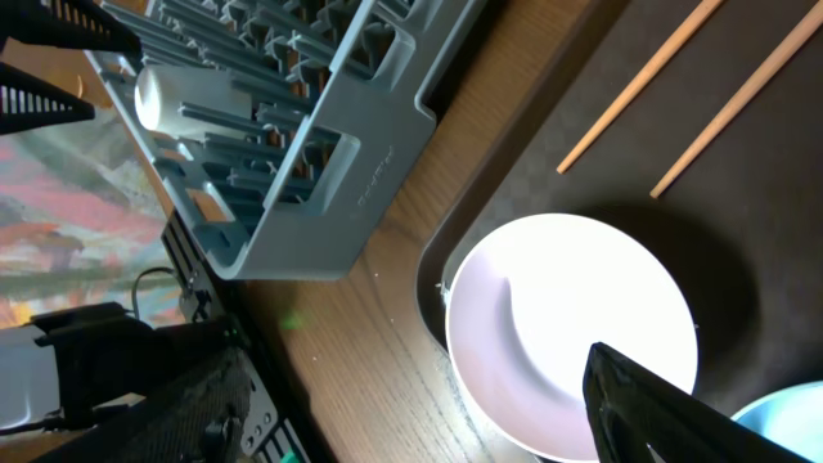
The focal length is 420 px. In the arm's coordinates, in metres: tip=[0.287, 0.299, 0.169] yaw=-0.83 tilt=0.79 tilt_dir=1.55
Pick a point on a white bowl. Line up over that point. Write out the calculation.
White bowl: pixel (561, 287)
Spot straight below the gripper: (588, 314)
Offset right in the picture ≈ -0.015 m
Offset up in the picture ≈ 0.013 m
Picture right, in the arm's axes = (cos(yaw), sin(yaw)) = (cos(-0.83), sin(-0.83)) = (0.675, -0.738)
Picture up, in the arm's axes = (-sin(yaw), cos(yaw)) = (0.738, 0.675)
Move = offset right × picture right + offset up × picture up = -0.015 × (0.675, -0.738) + 0.013 × (0.738, 0.675) = (-0.001, 0.020) m
New position = tip + move = (0.287, 0.299) + (-0.001, 0.020) = (0.286, 0.319) m
Distance to move = √((-0.001)² + 0.020²) = 0.02002 m
Lined up already (within 0.02 m)? 0.02002 ≥ 0.02, so no
